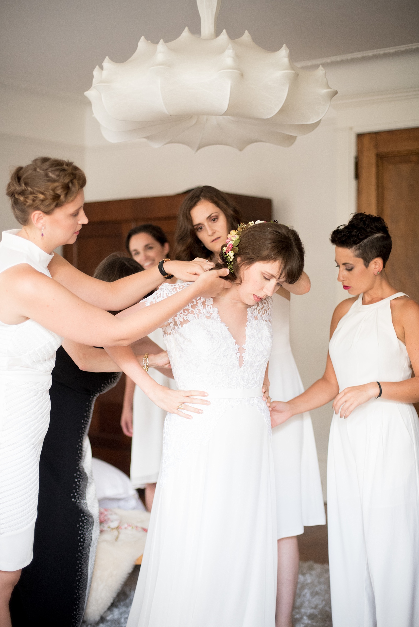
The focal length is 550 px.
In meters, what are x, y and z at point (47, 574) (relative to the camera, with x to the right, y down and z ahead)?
(-0.62, 1.00, 2.08)

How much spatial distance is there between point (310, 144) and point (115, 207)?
1643 mm

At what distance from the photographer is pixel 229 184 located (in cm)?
456

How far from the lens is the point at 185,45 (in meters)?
1.60

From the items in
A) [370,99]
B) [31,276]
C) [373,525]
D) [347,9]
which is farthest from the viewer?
[370,99]

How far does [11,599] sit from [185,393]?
112cm

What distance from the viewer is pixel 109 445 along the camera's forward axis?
4613mm

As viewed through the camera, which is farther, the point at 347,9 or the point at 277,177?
the point at 277,177

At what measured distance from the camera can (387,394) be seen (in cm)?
202

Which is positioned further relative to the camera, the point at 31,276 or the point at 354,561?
the point at 354,561

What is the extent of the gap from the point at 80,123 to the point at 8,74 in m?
0.85

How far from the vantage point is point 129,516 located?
289cm

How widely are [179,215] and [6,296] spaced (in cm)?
116

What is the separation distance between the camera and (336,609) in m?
2.11

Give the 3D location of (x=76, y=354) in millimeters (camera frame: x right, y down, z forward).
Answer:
(-490, 151, 2010)

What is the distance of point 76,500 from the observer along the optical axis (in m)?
2.15

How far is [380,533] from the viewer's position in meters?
2.02

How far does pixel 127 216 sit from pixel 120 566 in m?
2.80

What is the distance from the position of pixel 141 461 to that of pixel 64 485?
1.05 metres

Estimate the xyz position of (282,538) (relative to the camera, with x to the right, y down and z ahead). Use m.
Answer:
(0.30, 0.93, 2.25)

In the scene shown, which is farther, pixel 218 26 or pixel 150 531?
pixel 218 26

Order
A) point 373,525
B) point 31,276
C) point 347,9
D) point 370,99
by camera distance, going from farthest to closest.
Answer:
point 370,99, point 347,9, point 373,525, point 31,276

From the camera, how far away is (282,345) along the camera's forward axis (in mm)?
2467
